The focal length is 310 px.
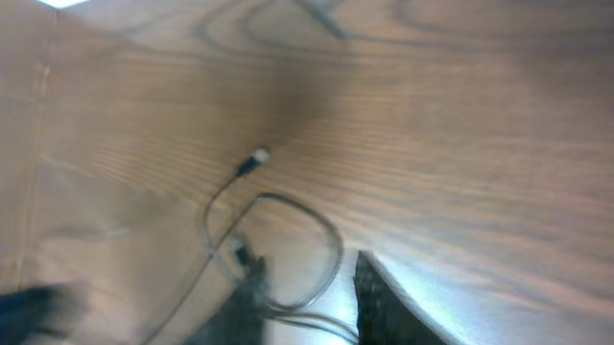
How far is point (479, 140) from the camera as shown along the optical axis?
10.17 inches

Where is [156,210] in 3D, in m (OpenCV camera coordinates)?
(-0.225, 0.060, 0.473)

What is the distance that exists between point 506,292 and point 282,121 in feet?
0.880

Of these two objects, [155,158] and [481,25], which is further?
[155,158]

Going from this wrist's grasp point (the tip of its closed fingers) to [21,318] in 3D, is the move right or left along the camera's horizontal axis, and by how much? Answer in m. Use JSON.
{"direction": "left", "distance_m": 0.148}

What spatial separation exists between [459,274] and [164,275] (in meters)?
0.395

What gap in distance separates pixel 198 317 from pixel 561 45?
0.482 meters

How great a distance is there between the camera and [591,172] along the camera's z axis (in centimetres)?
22.1

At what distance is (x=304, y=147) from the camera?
13.59 inches

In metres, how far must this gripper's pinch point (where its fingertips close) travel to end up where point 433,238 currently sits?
0.212

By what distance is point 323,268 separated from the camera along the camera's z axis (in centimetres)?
32.5

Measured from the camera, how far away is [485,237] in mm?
252

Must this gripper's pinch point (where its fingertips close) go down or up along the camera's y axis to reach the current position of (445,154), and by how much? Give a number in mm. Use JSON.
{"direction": "up", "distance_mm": 49}

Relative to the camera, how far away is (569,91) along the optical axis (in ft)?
0.755

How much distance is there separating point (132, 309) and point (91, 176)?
260mm

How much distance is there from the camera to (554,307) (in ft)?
0.746

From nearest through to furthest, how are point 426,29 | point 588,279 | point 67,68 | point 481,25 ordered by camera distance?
point 588,279, point 481,25, point 426,29, point 67,68

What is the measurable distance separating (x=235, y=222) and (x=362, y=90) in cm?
21.9

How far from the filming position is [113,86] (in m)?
0.560

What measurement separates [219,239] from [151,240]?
14.7cm

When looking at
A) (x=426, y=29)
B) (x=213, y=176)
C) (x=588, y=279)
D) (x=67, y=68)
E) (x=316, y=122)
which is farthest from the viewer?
(x=67, y=68)

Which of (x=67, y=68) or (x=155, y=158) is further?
(x=67, y=68)

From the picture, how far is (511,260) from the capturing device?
24.2 cm

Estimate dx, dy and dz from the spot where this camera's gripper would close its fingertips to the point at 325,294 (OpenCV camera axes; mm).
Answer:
(22, 93, 227)

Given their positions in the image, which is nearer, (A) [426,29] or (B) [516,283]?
(B) [516,283]

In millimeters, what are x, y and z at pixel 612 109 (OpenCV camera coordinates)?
(217, -43, 218)

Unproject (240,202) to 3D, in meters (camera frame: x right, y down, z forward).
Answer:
(-0.080, 0.039, 0.389)
